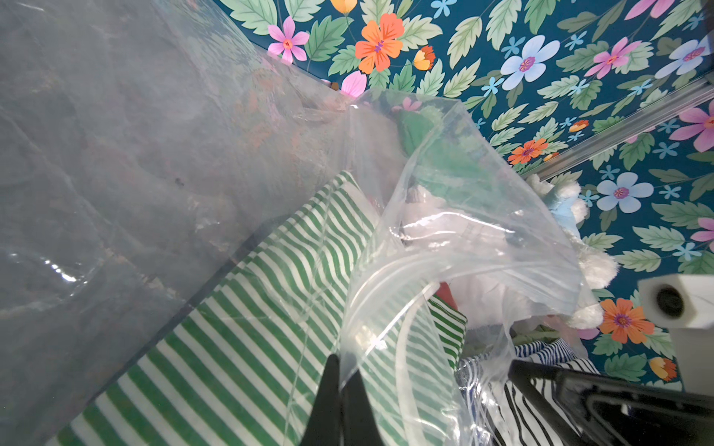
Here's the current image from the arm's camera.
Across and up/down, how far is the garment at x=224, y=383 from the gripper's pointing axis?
6.8 centimetres to the left; 4.7 centimetres down
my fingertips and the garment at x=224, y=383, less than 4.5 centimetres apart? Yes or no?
No
